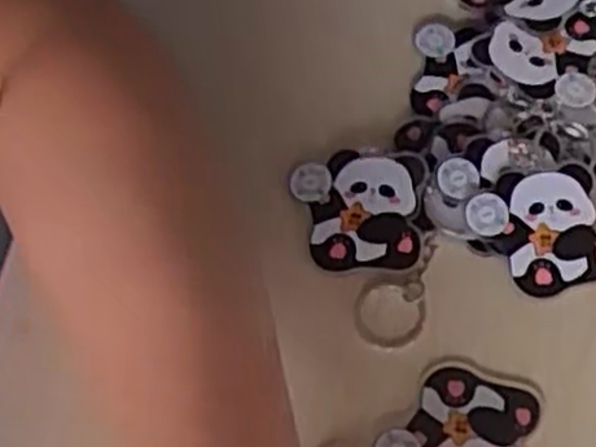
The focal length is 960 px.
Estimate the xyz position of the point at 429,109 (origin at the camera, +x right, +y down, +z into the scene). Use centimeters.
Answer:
(5.2, -4.5, 37.2)

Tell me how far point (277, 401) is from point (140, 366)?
0.126 ft

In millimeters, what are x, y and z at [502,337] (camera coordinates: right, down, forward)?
(72, 40, 332)

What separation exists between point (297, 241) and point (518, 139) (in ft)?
0.303

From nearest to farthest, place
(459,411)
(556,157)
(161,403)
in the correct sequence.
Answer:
(161,403)
(459,411)
(556,157)

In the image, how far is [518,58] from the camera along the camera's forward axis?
365 mm

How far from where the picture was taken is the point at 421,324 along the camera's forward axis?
13.32 inches

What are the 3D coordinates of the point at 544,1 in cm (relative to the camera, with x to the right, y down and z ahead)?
(9.6, -8.7, 36.9)

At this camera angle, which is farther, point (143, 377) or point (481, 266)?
point (481, 266)

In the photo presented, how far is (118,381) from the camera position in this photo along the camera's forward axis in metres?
0.258

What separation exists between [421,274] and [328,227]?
38 millimetres

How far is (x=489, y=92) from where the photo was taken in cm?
37.4

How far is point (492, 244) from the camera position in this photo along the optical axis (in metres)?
0.344

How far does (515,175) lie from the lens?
350 mm

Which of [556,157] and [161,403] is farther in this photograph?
[556,157]

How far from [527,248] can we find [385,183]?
0.188 ft

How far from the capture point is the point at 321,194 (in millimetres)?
355

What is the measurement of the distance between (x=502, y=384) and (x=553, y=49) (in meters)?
0.132

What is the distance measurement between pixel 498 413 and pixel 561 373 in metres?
0.028

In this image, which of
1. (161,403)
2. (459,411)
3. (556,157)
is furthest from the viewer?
(556,157)

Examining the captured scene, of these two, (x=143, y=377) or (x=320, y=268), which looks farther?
(x=320, y=268)

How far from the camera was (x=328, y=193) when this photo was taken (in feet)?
1.164

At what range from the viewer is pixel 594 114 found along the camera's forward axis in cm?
35.7
